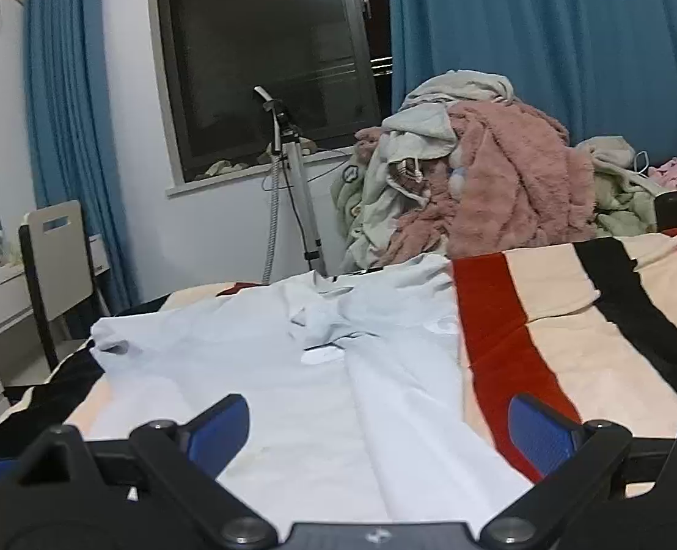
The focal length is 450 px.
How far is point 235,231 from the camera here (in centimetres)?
189.5

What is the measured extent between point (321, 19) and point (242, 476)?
6.232 ft

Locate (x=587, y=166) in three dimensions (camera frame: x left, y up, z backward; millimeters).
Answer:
(-734, 331, -1181)

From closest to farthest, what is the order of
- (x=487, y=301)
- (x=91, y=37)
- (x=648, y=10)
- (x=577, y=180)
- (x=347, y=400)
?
(x=347, y=400), (x=487, y=301), (x=577, y=180), (x=648, y=10), (x=91, y=37)

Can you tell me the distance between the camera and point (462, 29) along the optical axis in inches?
60.48

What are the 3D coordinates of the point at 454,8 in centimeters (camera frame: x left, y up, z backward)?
(-42.7, 104.9, -151.3)

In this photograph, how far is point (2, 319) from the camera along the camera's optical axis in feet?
3.724

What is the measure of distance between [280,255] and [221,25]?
3.584 ft

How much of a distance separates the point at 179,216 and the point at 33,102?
96.4cm

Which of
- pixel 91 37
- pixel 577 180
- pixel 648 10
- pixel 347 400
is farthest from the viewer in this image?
pixel 91 37

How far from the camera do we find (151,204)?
1914 millimetres

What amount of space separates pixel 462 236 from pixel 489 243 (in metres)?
0.075

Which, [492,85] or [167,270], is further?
[167,270]

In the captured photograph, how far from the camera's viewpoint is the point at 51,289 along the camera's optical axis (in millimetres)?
1231

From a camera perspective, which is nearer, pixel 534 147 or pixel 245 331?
pixel 245 331

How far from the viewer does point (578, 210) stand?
3.817ft

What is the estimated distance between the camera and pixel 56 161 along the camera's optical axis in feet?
5.739

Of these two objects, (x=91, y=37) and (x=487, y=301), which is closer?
(x=487, y=301)

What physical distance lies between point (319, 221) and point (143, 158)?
877 millimetres

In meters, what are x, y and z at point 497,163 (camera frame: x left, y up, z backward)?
(-0.425, 0.305, -1.149)

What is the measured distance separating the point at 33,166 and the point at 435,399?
2155mm

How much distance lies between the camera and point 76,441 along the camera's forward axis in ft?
0.251

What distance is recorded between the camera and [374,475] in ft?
1.035
